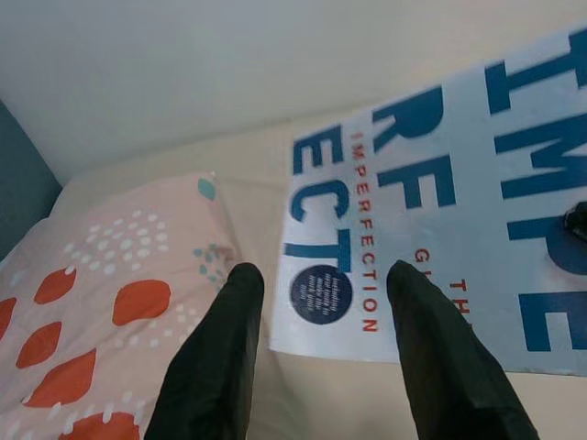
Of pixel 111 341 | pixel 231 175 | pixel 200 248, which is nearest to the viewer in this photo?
pixel 111 341

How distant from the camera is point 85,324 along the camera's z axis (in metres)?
0.380

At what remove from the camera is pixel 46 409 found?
304mm

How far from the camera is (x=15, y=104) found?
794mm

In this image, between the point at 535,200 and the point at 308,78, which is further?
the point at 308,78

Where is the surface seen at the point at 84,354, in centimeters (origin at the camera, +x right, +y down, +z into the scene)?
(-19.9, 12.6, 34.8)

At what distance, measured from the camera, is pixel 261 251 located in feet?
2.072

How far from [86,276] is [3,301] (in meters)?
0.099

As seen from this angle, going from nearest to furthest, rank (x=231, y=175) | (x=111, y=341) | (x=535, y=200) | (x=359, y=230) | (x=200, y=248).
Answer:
(x=535, y=200)
(x=359, y=230)
(x=111, y=341)
(x=200, y=248)
(x=231, y=175)

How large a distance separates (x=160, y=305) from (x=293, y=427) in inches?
7.84

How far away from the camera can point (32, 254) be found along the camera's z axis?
0.494m

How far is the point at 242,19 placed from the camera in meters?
0.794

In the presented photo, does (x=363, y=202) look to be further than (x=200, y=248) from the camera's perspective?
No

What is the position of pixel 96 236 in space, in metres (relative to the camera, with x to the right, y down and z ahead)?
(-0.261, 0.021, 0.484)

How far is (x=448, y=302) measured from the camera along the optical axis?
83 mm

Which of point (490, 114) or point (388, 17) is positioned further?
point (388, 17)

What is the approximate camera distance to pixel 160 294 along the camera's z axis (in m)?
0.413

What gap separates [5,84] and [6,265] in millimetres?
489

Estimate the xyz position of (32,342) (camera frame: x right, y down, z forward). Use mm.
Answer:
(-264, 122, 371)

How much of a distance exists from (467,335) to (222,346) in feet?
0.156

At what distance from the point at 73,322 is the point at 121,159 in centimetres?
59.5

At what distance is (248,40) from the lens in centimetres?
81.6

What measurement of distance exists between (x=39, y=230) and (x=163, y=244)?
0.730 feet
